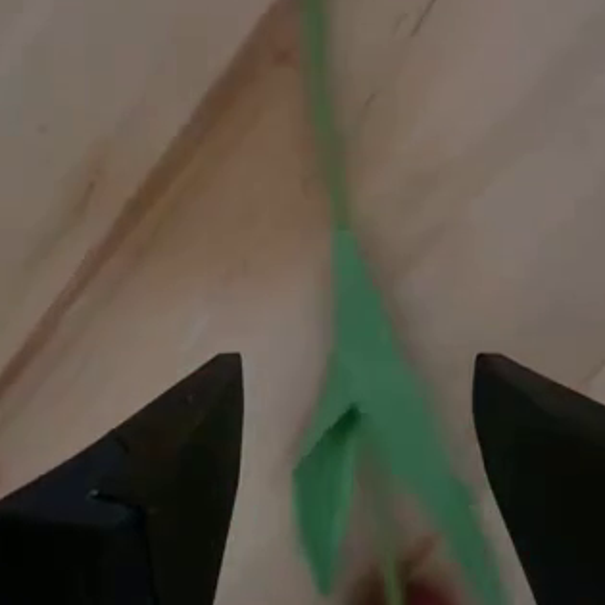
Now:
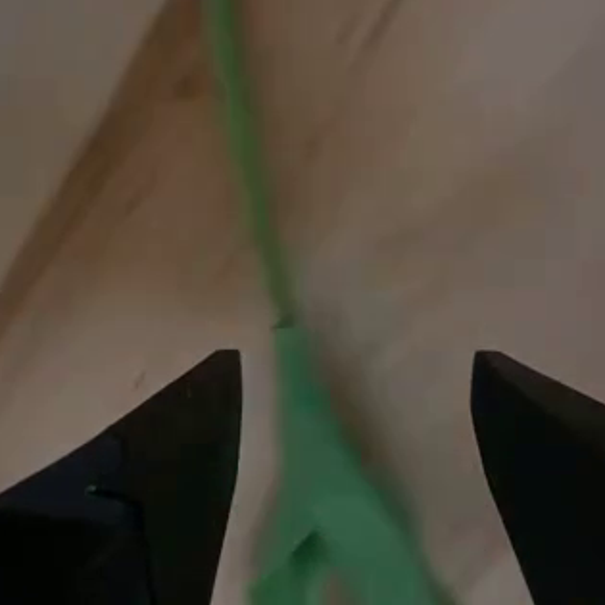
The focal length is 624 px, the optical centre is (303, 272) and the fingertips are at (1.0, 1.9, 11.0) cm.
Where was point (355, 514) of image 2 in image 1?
[389, 389]
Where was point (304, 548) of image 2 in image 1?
[342, 423]
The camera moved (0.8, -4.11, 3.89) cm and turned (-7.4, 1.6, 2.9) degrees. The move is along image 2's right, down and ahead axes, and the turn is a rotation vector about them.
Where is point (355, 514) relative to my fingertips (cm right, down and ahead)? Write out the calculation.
Match in image 1: (389, 389)
Lens distortion: small
Corrected for the turn = (389, 389) rotated by (7.4, -1.6, -2.9) degrees = (374, 303)
Parallax in y = 303 - 514 = -211 px
Pixels from centre = 303 - 272 = 31 px
Depth = (focal length × move down - pixels from centre × move ahead) / parallax = (624 × (-4.11) - 31 × 3.89) / (-211) = (-2564.64 - 120.59) / (-211) = -2685.23 / (-211) = 12.7 cm
Right of the camera = (x - centre x) × depth / focal length = (355 - 303) × 12.7 / 624 = 1.1 cm
Down from the camera = (y - centre y) × depth / focal length = (514 - 272) × 12.7 / 624 = 4.9 cm
From the fingertips = (right, down, depth) - fingertips = (1.1, 4.9, 12.7) - (1.0, 1.9, 11.0) = (0.1, 3.0, 1.7) cm
Would closing now pinch that exact spot? no
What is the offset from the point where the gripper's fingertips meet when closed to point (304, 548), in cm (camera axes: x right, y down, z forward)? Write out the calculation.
Match in image 1: (342, 423)
Lens distortion: small
Corrected for the turn = (342, 423) rotated by (7.4, -1.6, -2.9) degrees = (329, 338)
Parallax in y = 338 - 548 = -210 px
Pixels from centre = 338 - 272 = 66 px
Depth = (focal length × move down - pixels from centre × move ahead) / parallax = (624 × (-4.11) - 66 × 3.89) / (-210) = (-2564.64 - 256.74) / (-210) = -2821.38 / (-210) = 13.4 cm
Right of the camera = (x - centre x) × depth / focal length = (304 - 303) × 13.4 / 624 = 0.0 cm
Down from the camera = (y - centre y) × depth / focal length = (548 - 272) × 13.4 / 624 = 5.9 cm
From the fingertips = (right, down, depth) - fingertips = (0.0, 5.9, 13.4) - (1.0, 1.9, 11.0) = (-1.0, 4.0, 2.4) cm
Would closing now pinch that exact spot? no
